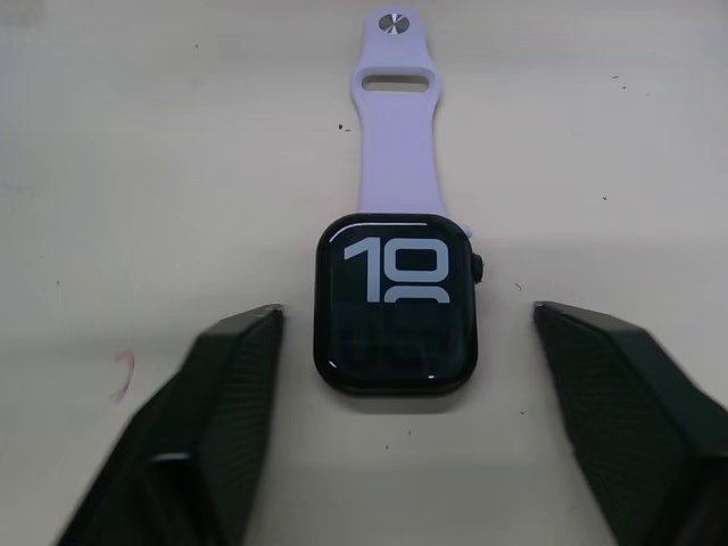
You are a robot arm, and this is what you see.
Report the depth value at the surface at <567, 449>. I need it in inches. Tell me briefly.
Depth: 3.5 inches.

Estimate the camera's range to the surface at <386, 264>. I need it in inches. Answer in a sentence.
The surface at <386, 264> sits about 3.7 inches away.

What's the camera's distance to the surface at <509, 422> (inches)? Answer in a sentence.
Its depth is about 3.6 inches.

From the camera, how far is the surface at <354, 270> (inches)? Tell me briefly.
Approximately 3.7 inches.

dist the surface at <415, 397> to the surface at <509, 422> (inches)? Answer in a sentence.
It comes to 0.8 inches.

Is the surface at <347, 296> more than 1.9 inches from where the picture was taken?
yes

